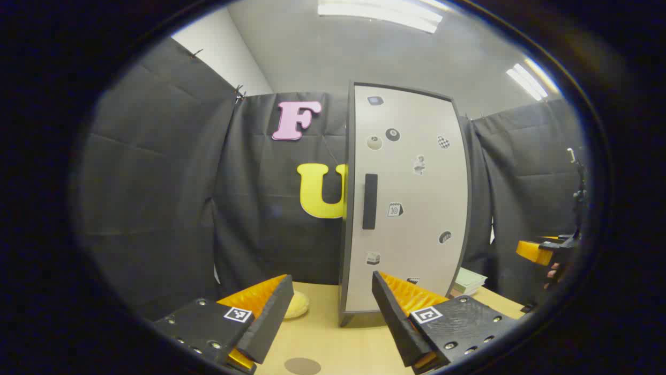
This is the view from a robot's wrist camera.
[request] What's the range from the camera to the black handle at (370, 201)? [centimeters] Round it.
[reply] 40 cm
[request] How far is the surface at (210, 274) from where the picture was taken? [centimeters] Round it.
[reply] 66 cm
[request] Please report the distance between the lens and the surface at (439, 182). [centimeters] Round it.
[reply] 42 cm
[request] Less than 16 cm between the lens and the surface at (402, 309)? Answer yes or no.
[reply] yes
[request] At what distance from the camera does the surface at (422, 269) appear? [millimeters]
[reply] 399 mm
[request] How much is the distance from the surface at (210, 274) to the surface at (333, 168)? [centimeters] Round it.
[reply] 99 cm
